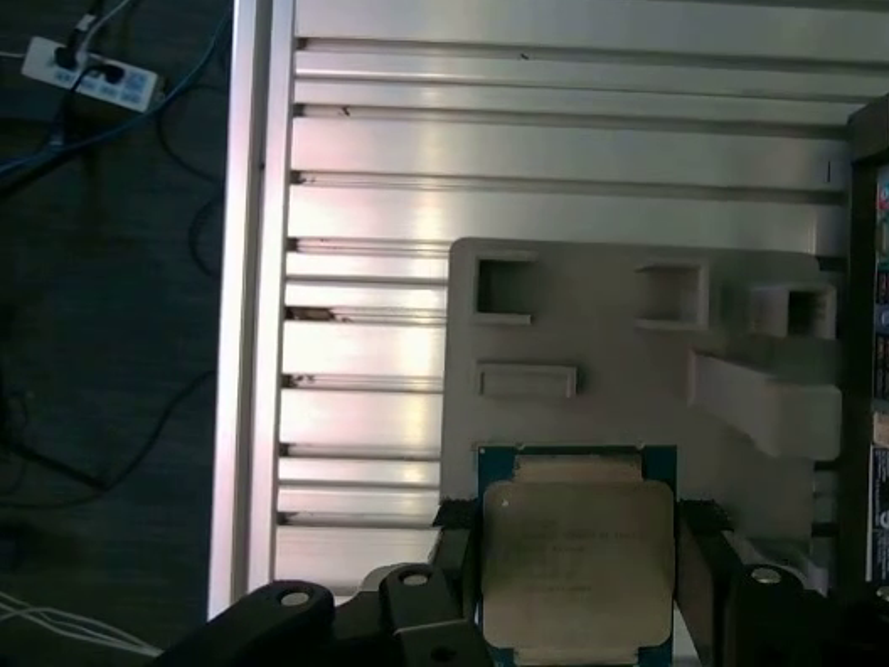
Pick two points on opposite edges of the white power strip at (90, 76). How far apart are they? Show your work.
Physical size ≈ 7.3 cm
Edges: (84, 95), (97, 55)
Size in the image = sqrt((97 - 84)^2 + (95 - 55)^2) = 42 px
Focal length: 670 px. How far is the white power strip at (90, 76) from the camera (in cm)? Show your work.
Depth = focal length * physical size / size in the image = 670 * 7.3 / 42 = 116.5 cm
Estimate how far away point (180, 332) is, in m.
1.163
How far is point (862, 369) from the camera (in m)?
0.378
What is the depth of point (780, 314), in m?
0.351
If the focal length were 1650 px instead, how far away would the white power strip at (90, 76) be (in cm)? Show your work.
Depth = focal length * physical size / size in the image = 1650 * 7.3 / 42 = 286.8 cm
